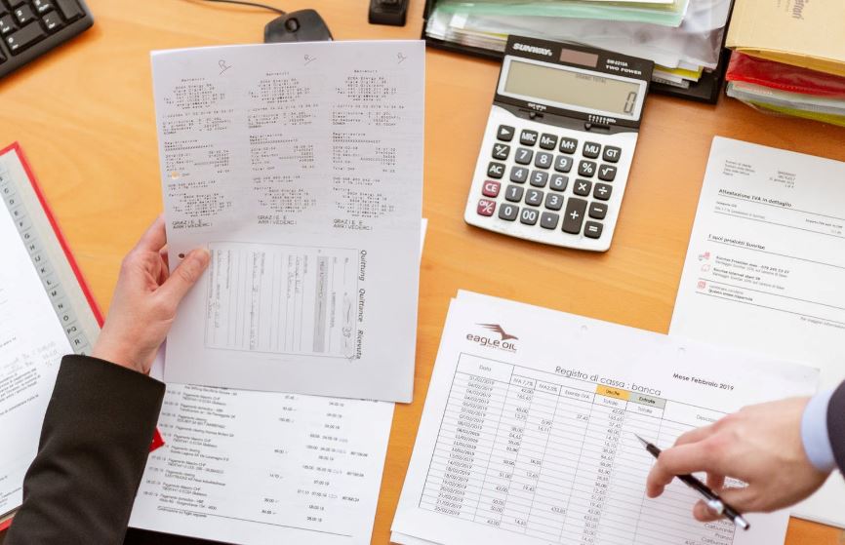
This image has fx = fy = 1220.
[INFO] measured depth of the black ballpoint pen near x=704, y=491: 0.993m
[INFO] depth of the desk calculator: 1.118m
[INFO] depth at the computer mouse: 1.166m
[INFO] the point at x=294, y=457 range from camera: 1.096m
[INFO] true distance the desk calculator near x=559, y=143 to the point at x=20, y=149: 0.517m
